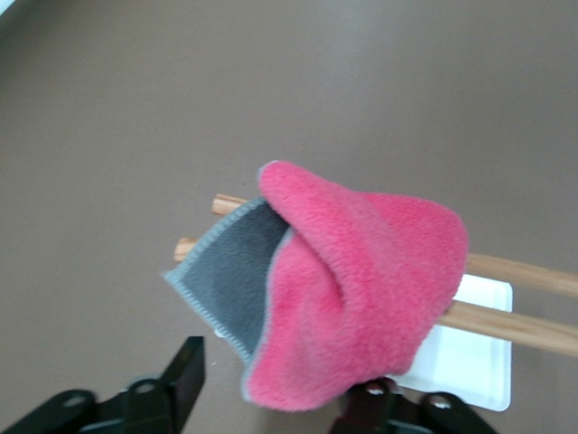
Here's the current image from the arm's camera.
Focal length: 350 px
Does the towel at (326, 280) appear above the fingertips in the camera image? Yes.
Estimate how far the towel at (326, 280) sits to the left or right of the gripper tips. Something like 0.9 inches to the right.
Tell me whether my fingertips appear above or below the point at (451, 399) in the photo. The fingertips appear above the point at (451, 399) in the photo.
